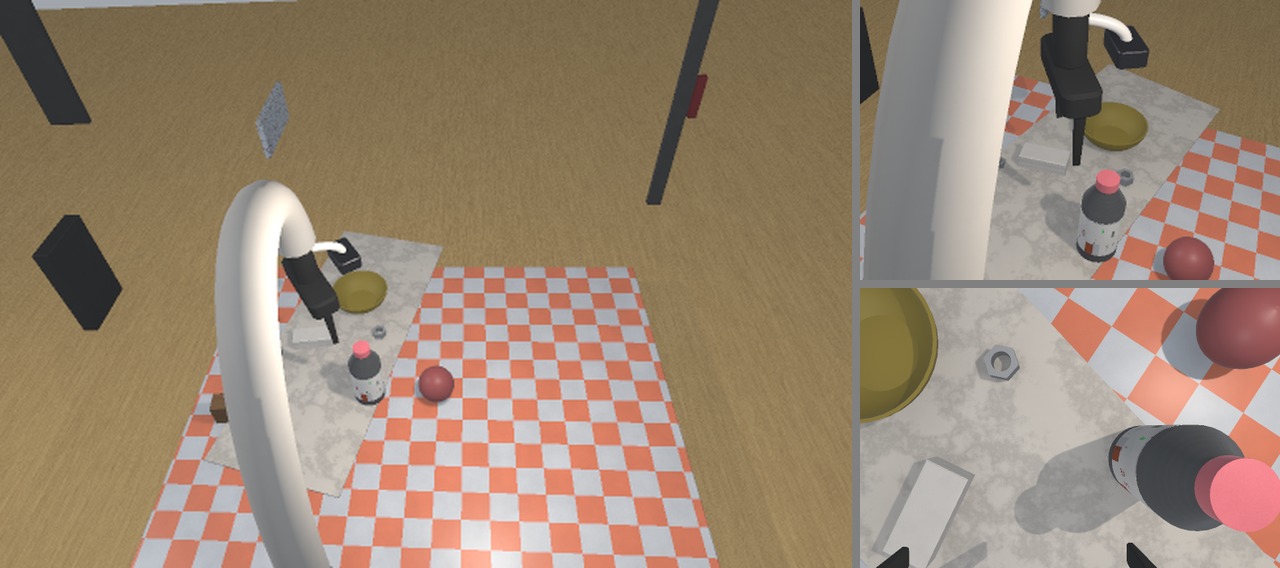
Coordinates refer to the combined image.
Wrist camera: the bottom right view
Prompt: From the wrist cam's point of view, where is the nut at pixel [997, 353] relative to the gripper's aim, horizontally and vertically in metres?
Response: Left by 0.026 meters, up by 0.112 meters.

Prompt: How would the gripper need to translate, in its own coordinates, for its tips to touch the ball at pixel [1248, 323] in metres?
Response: Right by 0.150 meters, up by 0.123 meters, forward by 0.067 meters.

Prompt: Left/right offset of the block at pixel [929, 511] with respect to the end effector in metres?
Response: Left by 0.076 meters.

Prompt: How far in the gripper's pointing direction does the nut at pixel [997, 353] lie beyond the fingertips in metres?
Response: 0.121 meters.

